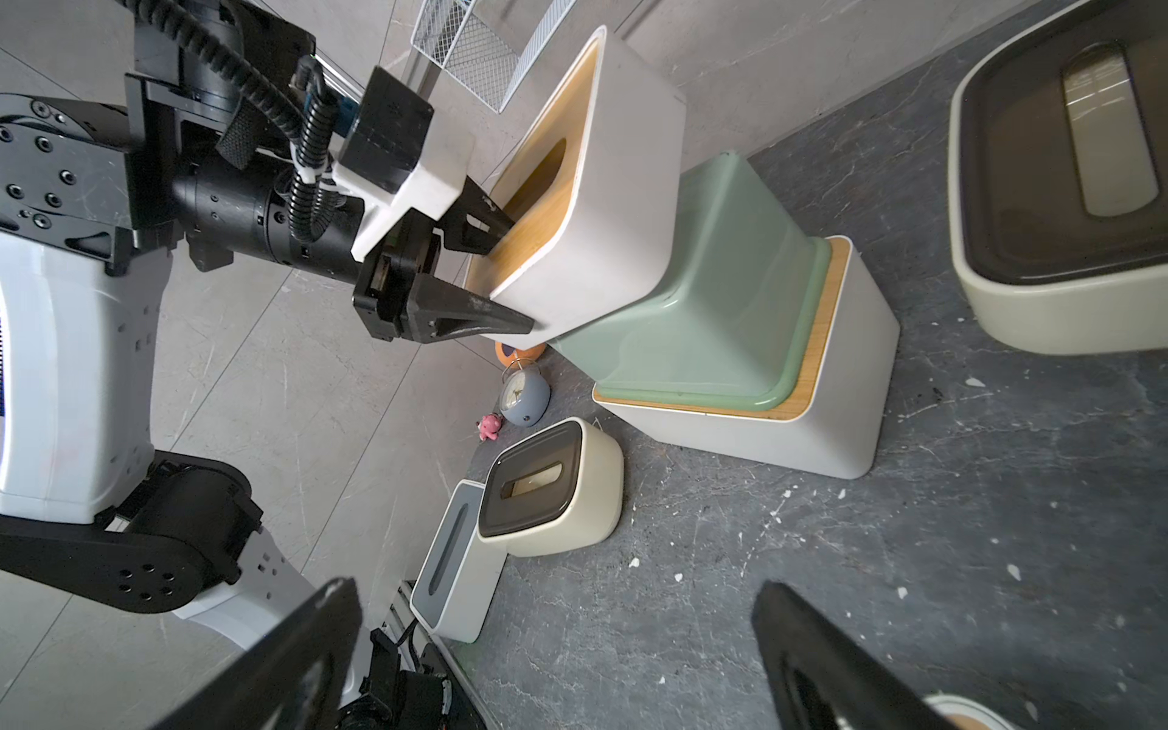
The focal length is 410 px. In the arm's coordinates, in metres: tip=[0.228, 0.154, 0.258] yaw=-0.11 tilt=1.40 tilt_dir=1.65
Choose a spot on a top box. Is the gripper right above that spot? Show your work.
Top box: at (618, 208)
Spot straight below the gripper: below the image
Offset right in the image ≈ 0.035 m
Offset up in the image ≈ 0.154 m
Image right, in the arm's axes = (cos(yaw), sin(yaw)) = (cos(-0.11), sin(-0.11)) = (0.994, -0.110)
Image up, in the arm's axes = (-sin(yaw), cos(yaw)) = (0.110, 0.994)
Move = offset right · image right + offset up · image up = 0.035 · (0.994, -0.110) + 0.154 · (0.110, 0.994) = (0.052, 0.149) m
Goal = tip + move = (0.228, 0.154) + (0.052, 0.149) = (0.280, 0.303) m
Length of the move = √(0.052² + 0.149²) = 0.158 m
Lined up (within 0.02 m)? 0.158 ≥ 0.02, so no
